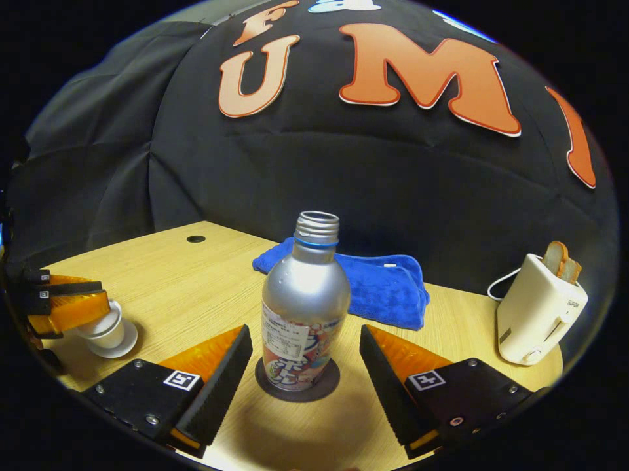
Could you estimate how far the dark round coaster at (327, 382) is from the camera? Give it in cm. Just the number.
16.7

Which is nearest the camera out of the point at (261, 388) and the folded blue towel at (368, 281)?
point at (261, 388)

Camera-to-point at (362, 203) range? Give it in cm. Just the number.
39.0

